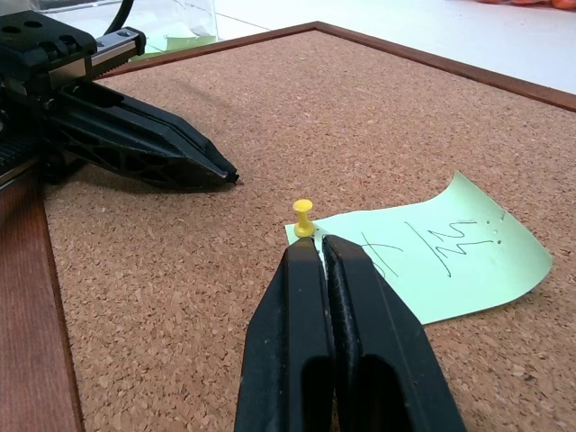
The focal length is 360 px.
**Question:** Could you figure out which of the spot at column 450, row 183 and the spot at column 446, row 141 is farther away?
**Answer:** The spot at column 446, row 141.

**Question:** Tell me the distance between the camera and the spot at column 154, row 412.
**Answer:** About 8.4 cm.

**Question:** Can you tell me which is farther away, the spot at column 409, row 338 or the spot at column 544, row 335?
**Answer:** The spot at column 544, row 335.

**Question:** What is the distance between the camera and the spot at column 21, row 382?
**Answer:** About 9.0 cm.

**Question:** Does the gap between the lens and the spot at column 565, row 350 exceed 15 cm?
**Answer:** Nope.

**Question:** how far the spot at column 544, row 335 from the spot at column 446, row 141
**Answer:** About 10.4 cm.

